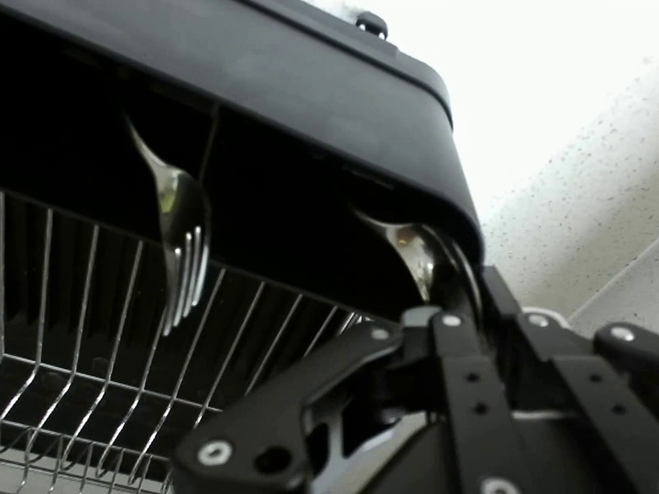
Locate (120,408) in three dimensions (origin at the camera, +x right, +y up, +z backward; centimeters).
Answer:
(-16.7, -13.1, -42.1)

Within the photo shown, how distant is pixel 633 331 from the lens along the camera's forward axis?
0.115 m

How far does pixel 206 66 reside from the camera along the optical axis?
0.155 metres

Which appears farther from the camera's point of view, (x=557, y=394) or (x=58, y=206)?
(x=58, y=206)

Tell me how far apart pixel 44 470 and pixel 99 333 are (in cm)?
20.7

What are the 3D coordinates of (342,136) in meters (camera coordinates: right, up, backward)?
(0.004, 0.034, -0.157)

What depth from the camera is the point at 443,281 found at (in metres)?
0.153

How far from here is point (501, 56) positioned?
1.030ft

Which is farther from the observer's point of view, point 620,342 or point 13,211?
point 13,211

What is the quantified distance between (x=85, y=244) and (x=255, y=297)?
0.105m

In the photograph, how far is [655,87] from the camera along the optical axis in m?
0.317

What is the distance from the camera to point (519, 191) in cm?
37.2

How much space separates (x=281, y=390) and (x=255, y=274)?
0.286 feet

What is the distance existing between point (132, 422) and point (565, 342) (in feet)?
1.318

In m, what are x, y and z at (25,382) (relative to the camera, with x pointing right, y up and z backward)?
(-0.226, -0.102, -0.397)

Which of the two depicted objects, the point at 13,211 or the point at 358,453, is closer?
the point at 358,453

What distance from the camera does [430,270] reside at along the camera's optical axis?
0.531ft

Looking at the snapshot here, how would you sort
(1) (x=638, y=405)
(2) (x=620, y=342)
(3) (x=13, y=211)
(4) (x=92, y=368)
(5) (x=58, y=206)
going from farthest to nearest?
(4) (x=92, y=368) → (3) (x=13, y=211) → (5) (x=58, y=206) → (2) (x=620, y=342) → (1) (x=638, y=405)

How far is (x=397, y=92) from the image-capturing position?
220mm

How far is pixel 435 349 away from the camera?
11.3cm

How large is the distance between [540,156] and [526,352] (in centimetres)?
27.7

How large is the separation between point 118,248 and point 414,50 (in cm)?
22.1

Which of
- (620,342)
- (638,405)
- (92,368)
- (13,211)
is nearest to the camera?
(638,405)
